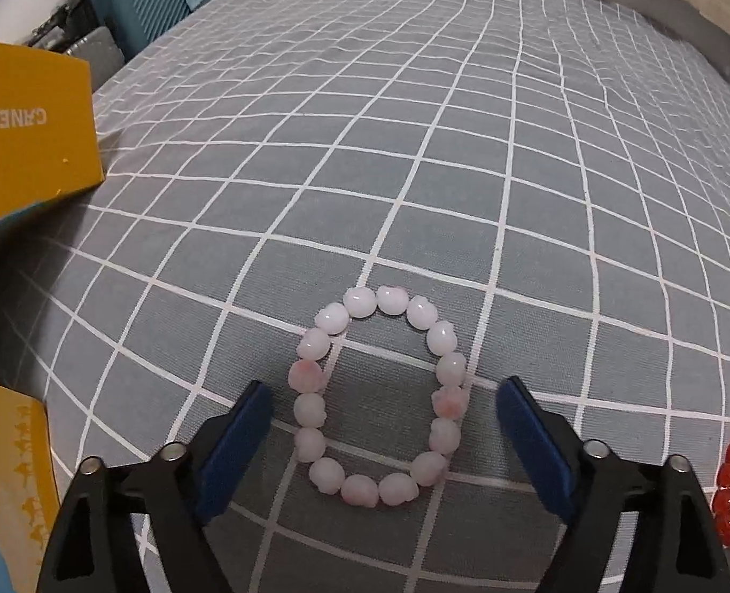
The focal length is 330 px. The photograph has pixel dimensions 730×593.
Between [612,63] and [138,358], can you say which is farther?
[612,63]

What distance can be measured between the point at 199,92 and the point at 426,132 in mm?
245

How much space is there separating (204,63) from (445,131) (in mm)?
345

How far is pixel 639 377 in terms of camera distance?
0.332ft

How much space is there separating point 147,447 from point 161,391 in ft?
0.082

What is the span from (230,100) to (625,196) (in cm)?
31.5

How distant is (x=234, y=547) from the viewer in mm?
84

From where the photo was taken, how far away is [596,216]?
14.5 cm

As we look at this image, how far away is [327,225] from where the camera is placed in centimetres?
14.7

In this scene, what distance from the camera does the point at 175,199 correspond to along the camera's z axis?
0.170 m

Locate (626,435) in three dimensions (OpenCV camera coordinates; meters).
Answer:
(0.103, 0.055, 0.091)

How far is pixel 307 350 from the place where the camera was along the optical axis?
112 millimetres

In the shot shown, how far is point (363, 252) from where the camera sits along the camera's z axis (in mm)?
138

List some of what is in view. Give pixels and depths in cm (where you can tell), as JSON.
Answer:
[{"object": "pale pink bead bracelet", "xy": [354, 308]}, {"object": "yellow box", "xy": [17, 116]}, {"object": "grey checked bedsheet", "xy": [440, 137], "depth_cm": 17.9}]

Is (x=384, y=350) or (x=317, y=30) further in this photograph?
(x=317, y=30)

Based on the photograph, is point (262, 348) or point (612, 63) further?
point (612, 63)

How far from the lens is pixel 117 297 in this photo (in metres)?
0.137

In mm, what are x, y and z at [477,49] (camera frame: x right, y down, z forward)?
(116, -267, 265)
